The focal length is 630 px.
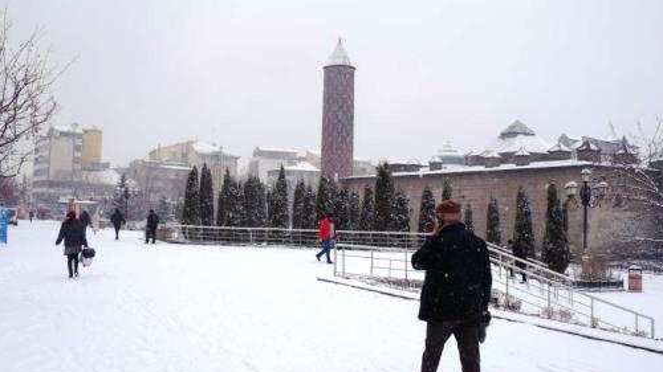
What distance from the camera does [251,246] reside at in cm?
2881

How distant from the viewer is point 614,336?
308 inches

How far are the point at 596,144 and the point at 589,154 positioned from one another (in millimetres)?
8454

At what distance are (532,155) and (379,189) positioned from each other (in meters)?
25.2

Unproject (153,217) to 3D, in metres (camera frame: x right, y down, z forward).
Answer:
(-7.74, 1.38, 27.41)

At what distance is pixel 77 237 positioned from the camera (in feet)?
43.6

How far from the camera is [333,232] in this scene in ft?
63.7

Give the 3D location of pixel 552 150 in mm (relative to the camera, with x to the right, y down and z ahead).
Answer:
(17804, -2885, 50554)

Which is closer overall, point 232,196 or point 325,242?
point 325,242

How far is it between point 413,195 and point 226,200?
22.9 meters

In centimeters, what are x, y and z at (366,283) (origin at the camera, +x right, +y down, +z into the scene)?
(73, 203, 1306)

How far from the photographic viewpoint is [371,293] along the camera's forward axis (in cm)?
1170

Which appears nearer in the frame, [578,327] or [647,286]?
[578,327]

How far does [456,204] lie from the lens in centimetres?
466

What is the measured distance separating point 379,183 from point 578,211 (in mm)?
17873

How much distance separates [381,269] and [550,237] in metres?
14.1

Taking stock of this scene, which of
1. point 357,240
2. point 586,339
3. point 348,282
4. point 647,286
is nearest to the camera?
point 586,339

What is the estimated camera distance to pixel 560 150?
1953 inches

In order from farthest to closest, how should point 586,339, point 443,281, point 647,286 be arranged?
point 647,286, point 586,339, point 443,281

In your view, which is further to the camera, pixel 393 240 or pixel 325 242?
pixel 393 240

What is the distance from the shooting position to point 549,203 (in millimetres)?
30955

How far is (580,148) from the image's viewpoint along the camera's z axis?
1906 inches

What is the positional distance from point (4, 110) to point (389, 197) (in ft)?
85.9
